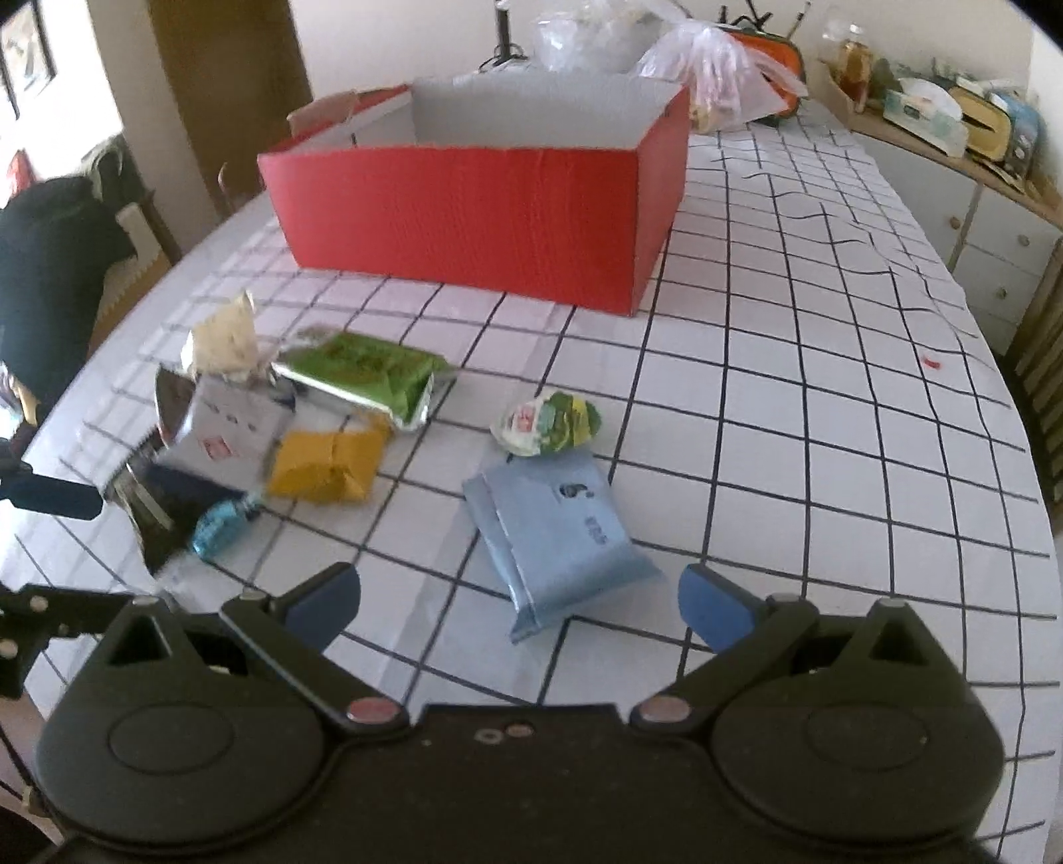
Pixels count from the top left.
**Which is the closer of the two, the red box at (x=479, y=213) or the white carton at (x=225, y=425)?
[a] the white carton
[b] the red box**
a

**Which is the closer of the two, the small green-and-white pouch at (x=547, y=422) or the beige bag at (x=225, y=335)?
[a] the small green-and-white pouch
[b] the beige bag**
a

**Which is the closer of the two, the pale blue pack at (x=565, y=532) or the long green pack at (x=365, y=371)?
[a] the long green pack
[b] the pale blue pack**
b

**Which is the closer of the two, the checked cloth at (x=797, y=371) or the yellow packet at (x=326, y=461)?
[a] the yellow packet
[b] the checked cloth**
a

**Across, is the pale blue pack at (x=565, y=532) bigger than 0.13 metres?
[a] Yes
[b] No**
b

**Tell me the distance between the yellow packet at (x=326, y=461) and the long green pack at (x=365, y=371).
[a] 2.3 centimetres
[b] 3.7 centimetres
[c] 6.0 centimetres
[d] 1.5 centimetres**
c

